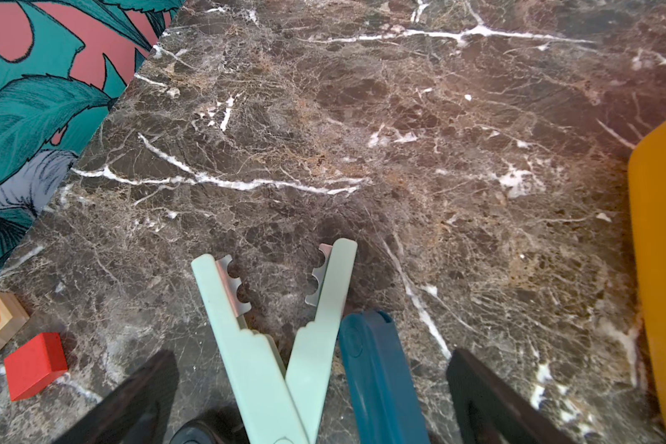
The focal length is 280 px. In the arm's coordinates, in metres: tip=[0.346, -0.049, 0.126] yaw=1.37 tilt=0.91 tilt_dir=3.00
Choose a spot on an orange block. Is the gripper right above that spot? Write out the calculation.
Orange block: pixel (1, 317)
Spot straight below the gripper: (319, 354)
Gap right in the image ≈ -0.244 m
Gap up in the image ≈ 0.023 m
Image right, in the arm's axes = (cos(yaw), sin(yaw)) = (cos(1.37), sin(1.37)) = (0.199, 0.980)
Image up, in the arm's axes = (-sin(yaw), cos(yaw)) = (-0.980, 0.199)
Move = gap right × image right + gap up × image up = -0.244 × (0.199, 0.980) + 0.023 × (-0.980, 0.199) = (-0.071, -0.235) m
New position = tip + move = (0.346, -0.049) + (-0.071, -0.235) = (0.275, -0.284) m
Length of the move = √((-0.071)² + (-0.235)²) = 0.245 m
Lined up (within 0.02 m)? 0.245 ≥ 0.02, so no
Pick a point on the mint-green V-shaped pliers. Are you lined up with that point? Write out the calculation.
Mint-green V-shaped pliers: pixel (279, 395)
Spot straight below the gripper: (319, 354)
Gap right in the image ≈ -0.024 m
Gap up in the image ≈ -0.020 m
Image right, in the arm's axes = (cos(yaw), sin(yaw)) = (cos(1.37), sin(1.37)) = (0.199, 0.980)
Image up, in the arm's axes = (-sin(yaw), cos(yaw)) = (-0.980, 0.199)
Move = gap right × image right + gap up × image up = -0.024 × (0.199, 0.980) + (-0.020) × (-0.980, 0.199) = (0.015, -0.028) m
New position = tip + move = (0.346, -0.049) + (0.015, -0.028) = (0.361, -0.077) m
Length of the move = √(0.015² + (-0.028)²) = 0.032 m
Lined up (within 0.02 m)? 0.032 ≥ 0.02, so no
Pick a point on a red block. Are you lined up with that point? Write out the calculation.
Red block: pixel (37, 362)
Spot straight below the gripper: (319, 354)
Gap right in the image ≈ -0.201 m
Gap up in the image ≈ -0.006 m
Image right, in the arm's axes = (cos(yaw), sin(yaw)) = (cos(1.37), sin(1.37)) = (0.199, 0.980)
Image up, in the arm's axes = (-sin(yaw), cos(yaw)) = (-0.980, 0.199)
Move = gap right × image right + gap up × image up = -0.201 × (0.199, 0.980) + (-0.006) × (-0.980, 0.199) = (-0.034, -0.198) m
New position = tip + move = (0.346, -0.049) + (-0.034, -0.198) = (0.312, -0.247) m
Length of the move = √((-0.034)² + (-0.198)²) = 0.201 m
Lined up (within 0.02 m)? 0.201 ≥ 0.02, so no
